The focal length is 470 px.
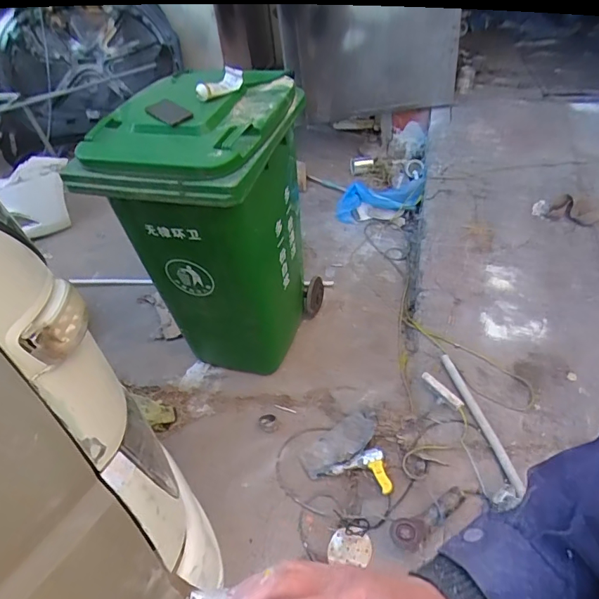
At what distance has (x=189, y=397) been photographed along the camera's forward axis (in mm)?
1922

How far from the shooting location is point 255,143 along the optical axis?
52.13 inches

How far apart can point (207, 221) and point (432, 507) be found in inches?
42.80

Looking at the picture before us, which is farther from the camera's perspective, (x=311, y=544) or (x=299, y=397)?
(x=299, y=397)

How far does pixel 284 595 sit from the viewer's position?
0.27m

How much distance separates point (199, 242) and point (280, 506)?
0.91 meters

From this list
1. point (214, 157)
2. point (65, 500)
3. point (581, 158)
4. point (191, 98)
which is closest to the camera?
point (65, 500)

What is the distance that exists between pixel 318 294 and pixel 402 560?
1.07 m

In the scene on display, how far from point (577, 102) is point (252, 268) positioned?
1695mm

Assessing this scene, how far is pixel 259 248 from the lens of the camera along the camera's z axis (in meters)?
1.58

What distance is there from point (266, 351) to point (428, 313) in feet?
2.20

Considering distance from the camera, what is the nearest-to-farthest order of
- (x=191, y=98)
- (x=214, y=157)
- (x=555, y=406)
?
(x=214, y=157) < (x=191, y=98) < (x=555, y=406)

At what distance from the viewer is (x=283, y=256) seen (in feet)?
5.60

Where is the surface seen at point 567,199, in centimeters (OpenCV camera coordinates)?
(117.3, -43.8, 205.5)

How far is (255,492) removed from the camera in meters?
1.59

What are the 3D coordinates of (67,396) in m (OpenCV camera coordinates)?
(-0.299, 0.124, 0.604)

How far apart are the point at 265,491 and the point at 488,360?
36.74 inches

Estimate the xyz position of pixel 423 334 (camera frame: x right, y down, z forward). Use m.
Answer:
(0.491, 0.138, 1.861)

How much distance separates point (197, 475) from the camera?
5.227 ft

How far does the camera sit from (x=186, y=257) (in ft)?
4.97

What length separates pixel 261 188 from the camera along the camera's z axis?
1.42 metres

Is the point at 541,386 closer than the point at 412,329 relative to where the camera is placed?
Yes

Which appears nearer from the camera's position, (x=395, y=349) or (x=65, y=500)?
(x=65, y=500)
